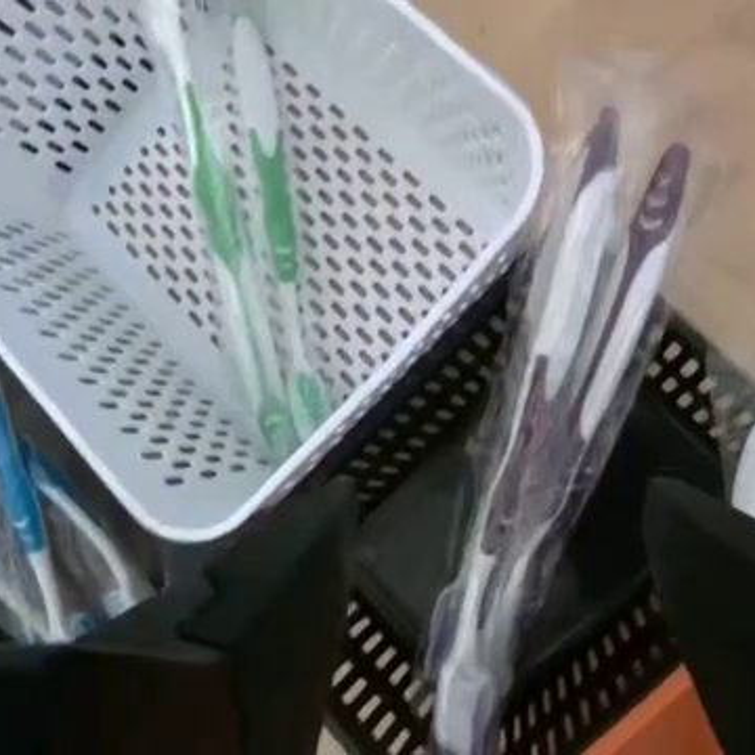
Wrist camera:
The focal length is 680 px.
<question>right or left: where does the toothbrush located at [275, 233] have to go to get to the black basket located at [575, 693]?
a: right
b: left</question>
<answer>a</answer>
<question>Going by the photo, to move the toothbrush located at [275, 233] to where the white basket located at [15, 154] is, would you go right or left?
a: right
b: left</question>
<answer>b</answer>
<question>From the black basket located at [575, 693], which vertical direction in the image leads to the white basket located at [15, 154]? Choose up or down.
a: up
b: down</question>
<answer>a</answer>
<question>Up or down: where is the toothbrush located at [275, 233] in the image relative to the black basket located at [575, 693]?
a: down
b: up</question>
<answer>b</answer>
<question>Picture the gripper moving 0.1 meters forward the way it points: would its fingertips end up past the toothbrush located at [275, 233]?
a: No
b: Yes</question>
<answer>a</answer>
